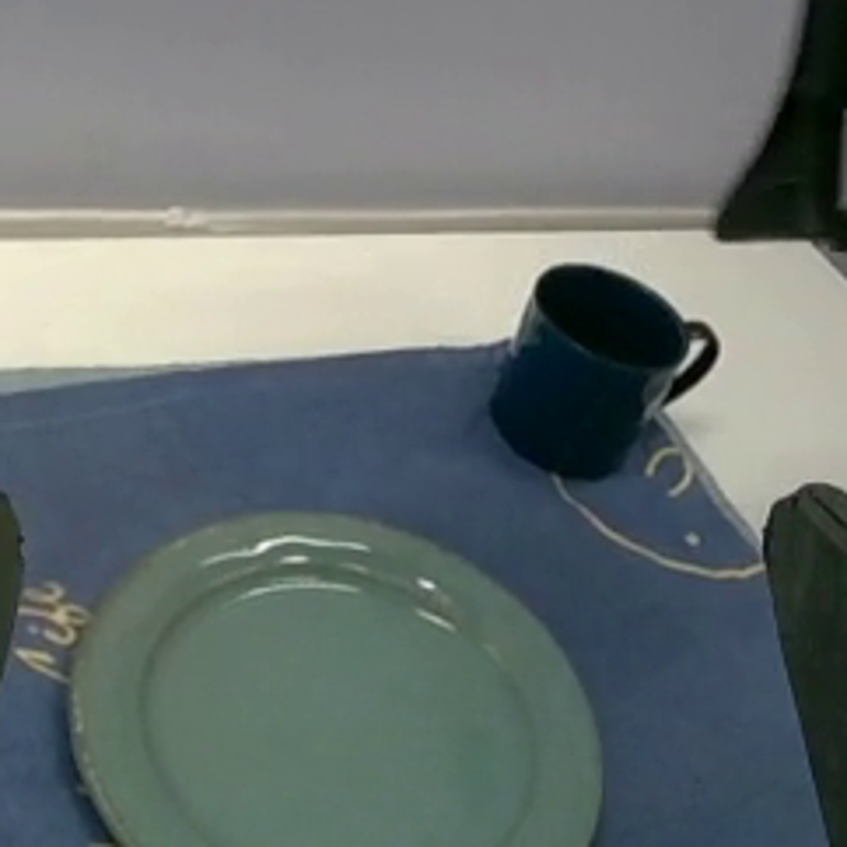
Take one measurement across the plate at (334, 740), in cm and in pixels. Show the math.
Real span ≈ 21.5 cm
Edge pixels: (75, 743), (596, 743)
Apparent span = 596 − 75 = 521 px
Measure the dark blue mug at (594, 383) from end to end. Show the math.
Real span ≈ 11.4 cm
Edge pixels: (552, 469), (643, 287)
Apparent span = √((643 − 552)² + (469 − 287)²) = 203 px
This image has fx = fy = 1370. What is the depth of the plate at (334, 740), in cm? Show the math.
Depth = focal length × real span / apparent span = 1370 × 21.5 / 521 = 56.5 cm
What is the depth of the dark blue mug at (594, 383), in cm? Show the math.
Depth = focal length × real span / apparent span = 1370 × 11.4 / 203 = 76.9 cm
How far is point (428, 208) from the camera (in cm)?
92.1
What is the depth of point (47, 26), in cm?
71.8
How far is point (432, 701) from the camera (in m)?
0.58
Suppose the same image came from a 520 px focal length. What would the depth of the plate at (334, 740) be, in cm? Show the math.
Depth = focal length × real span / apparent span = 520 × 21.5 / 521 = 21.5 cm
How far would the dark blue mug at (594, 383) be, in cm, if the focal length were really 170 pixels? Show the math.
Depth = focal length × real span / apparent span = 170 × 11.4 / 203 = 9.5 cm
